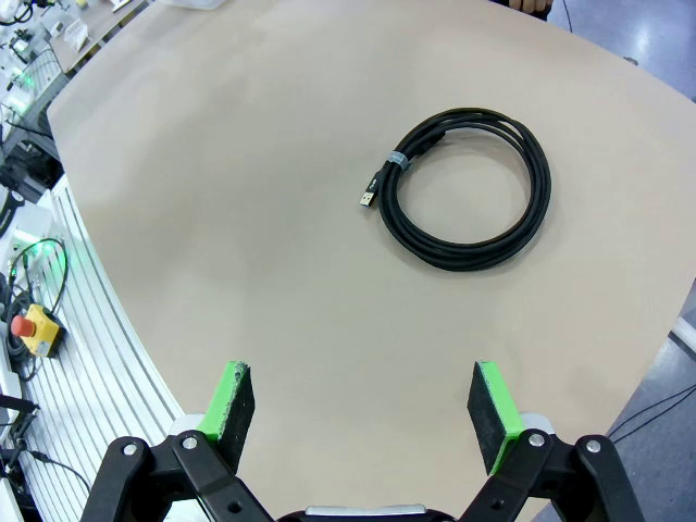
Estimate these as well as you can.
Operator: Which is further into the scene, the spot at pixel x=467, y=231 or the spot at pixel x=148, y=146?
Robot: the spot at pixel x=148, y=146
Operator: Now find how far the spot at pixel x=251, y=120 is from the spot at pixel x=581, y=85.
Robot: 15.0 in
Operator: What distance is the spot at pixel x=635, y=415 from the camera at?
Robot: 35.6 in
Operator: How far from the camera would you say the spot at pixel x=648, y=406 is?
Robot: 35.4 in
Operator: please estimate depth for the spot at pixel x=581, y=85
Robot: 13.2 in
